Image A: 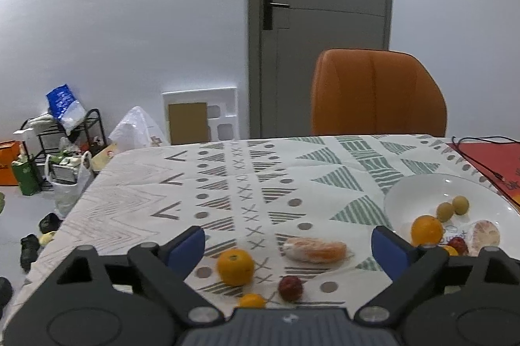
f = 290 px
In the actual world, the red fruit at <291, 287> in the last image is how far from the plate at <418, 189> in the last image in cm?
Approximately 23.8 cm
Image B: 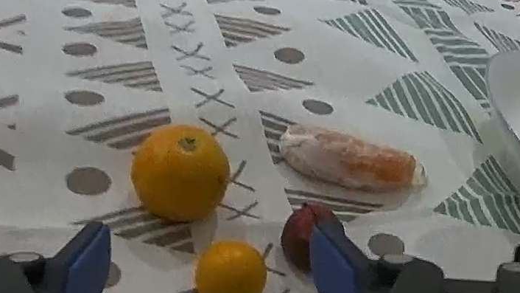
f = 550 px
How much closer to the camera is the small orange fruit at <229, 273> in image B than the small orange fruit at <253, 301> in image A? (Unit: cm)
5.7 cm
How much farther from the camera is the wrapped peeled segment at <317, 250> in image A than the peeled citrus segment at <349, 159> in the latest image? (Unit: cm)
5.3 cm
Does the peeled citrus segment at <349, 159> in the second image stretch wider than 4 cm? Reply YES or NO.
NO
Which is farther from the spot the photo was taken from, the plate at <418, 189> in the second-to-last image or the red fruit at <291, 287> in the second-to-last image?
The plate
